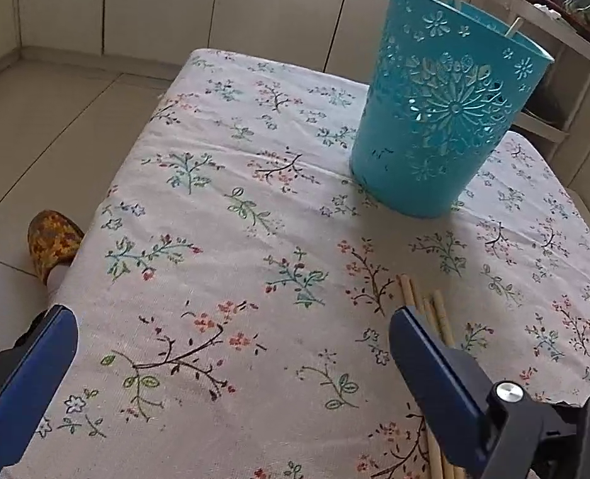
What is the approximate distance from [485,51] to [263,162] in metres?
0.182

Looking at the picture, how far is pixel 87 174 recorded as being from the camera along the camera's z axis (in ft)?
2.665

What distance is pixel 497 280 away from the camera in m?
0.280

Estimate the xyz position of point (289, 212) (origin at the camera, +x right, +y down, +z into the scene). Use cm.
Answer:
(-0.3, -1.9, 26.7)

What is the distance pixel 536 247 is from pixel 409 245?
0.525 ft

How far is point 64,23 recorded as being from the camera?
0.985 m

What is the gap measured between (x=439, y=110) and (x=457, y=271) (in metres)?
0.117

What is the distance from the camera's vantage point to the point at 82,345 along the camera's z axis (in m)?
0.158

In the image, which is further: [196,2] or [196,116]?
[196,2]

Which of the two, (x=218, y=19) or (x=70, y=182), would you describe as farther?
(x=218, y=19)

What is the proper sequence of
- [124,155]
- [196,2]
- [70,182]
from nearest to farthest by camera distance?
[70,182], [124,155], [196,2]

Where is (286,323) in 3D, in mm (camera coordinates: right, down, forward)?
(-4, 45, 205)

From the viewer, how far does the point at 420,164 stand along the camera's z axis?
0.878 ft

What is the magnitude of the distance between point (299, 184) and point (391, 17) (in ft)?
0.463

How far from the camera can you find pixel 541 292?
0.284m

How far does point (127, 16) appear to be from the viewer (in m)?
0.990

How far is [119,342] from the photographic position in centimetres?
16.7

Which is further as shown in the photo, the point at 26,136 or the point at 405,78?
the point at 26,136

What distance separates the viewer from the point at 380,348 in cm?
21.0

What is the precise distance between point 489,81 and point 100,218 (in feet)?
0.843

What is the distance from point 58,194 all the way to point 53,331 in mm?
809

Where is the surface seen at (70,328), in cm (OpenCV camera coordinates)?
(-6.6, 2.9, 10.1)

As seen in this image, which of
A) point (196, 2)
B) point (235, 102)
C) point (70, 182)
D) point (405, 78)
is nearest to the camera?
point (405, 78)
